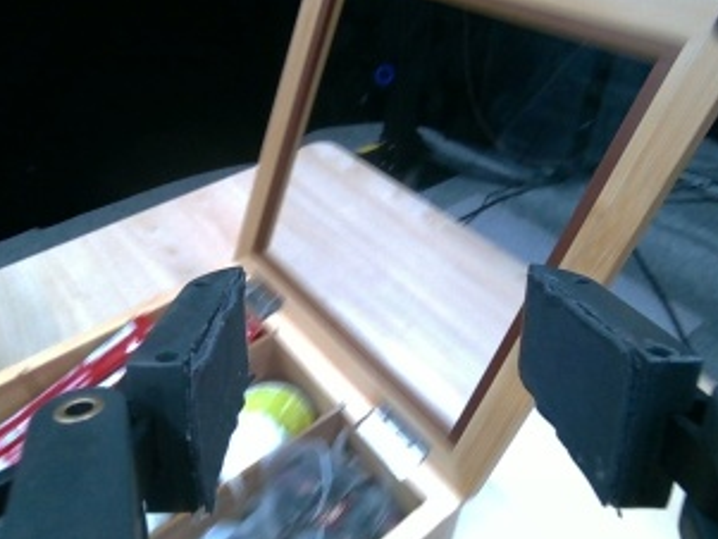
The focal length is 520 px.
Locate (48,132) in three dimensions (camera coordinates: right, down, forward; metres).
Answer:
(-0.729, -0.323, 1.183)

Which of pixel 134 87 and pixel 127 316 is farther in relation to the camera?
pixel 134 87

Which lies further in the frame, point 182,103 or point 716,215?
point 716,215

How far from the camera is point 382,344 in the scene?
0.292 metres

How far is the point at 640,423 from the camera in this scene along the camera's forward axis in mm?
71

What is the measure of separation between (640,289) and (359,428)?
4.328 feet

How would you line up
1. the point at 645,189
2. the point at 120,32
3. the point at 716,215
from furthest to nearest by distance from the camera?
1. the point at 716,215
2. the point at 120,32
3. the point at 645,189

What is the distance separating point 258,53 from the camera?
1429 millimetres

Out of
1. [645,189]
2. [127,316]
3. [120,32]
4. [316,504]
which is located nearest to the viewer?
[645,189]

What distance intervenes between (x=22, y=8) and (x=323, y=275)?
111.4 centimetres

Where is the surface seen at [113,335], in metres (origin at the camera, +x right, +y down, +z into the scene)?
(-0.159, 0.042, 0.329)

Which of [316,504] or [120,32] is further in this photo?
[120,32]

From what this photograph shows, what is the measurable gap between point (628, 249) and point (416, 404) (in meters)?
0.131

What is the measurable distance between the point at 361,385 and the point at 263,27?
134.6 centimetres

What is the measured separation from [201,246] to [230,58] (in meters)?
1.049

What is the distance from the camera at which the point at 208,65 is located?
1.349 meters

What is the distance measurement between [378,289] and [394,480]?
4.00 inches

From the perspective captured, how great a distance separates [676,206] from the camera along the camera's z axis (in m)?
1.642

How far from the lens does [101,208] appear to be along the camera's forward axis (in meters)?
1.337

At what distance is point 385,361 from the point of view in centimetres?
29.0

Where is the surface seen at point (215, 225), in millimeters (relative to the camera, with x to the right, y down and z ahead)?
(-148, -46, 529)

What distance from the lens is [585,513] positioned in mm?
319

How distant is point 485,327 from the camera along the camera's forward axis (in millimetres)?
250
